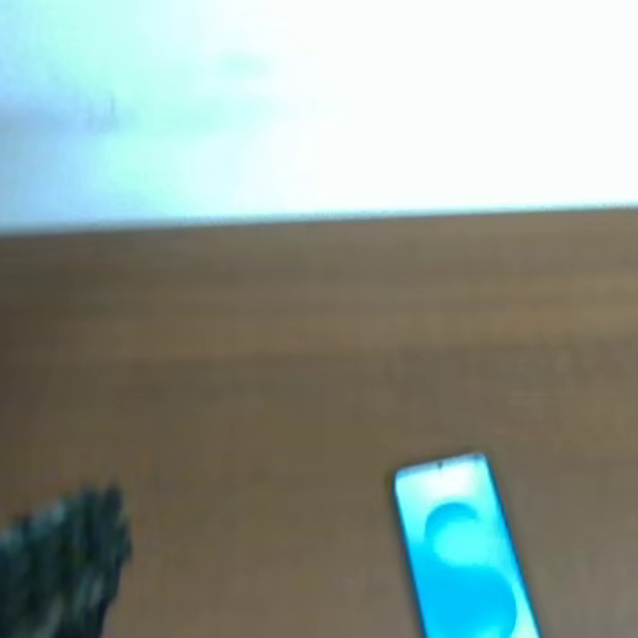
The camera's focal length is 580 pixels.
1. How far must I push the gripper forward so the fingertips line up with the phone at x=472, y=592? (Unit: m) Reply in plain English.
For the fingertips to be even with the phone, the arm must advance 0.20 m.
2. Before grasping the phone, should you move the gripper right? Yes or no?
yes
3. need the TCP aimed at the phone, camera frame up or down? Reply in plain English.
In the camera picture, the vertical way to aim at the phone is down.
